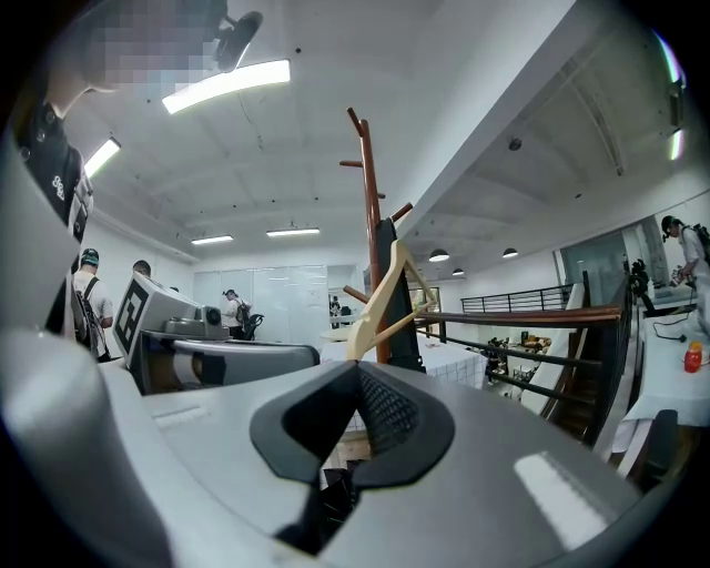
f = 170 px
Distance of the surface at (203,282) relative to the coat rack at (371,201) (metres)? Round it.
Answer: Somewhere around 6.27 m.
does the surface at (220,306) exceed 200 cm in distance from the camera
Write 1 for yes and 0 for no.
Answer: 1
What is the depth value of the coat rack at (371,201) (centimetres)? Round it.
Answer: 38 cm, roughly.
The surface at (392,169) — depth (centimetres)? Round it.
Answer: Its depth is about 233 cm.
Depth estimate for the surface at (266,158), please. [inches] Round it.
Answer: I'd say 94 in.
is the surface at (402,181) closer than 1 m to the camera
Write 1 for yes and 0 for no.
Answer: 0
